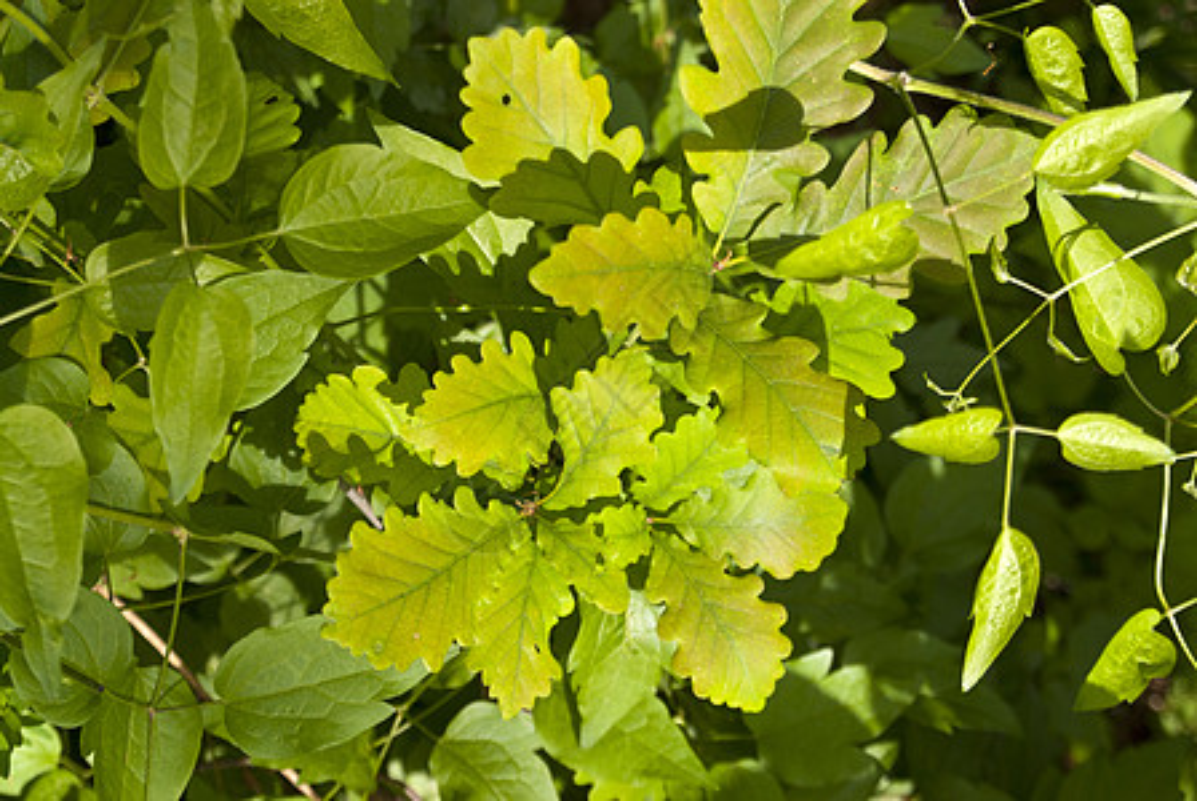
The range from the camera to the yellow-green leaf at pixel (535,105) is 54.2 cm.
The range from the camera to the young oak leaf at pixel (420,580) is 53.3 cm.
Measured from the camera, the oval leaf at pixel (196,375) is 48.7 cm away.
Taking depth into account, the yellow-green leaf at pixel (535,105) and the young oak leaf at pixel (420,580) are 14.9 cm apart.
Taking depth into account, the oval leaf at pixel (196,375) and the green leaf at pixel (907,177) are 22.8 cm apart.
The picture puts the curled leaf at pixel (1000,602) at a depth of 52.0 cm.
